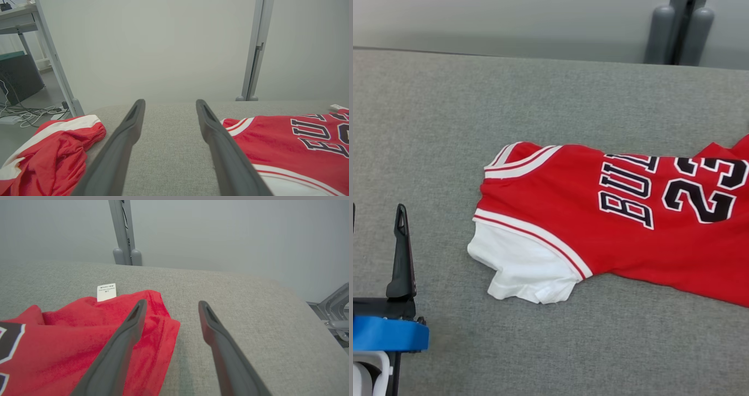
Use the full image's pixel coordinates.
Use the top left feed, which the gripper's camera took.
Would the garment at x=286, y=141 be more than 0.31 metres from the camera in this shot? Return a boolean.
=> false
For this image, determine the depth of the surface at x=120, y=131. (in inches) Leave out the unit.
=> 2.9
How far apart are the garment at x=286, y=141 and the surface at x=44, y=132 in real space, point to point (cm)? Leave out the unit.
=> 43.0
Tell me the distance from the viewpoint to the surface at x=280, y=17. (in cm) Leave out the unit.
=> 52.7
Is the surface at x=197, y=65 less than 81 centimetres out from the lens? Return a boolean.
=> true
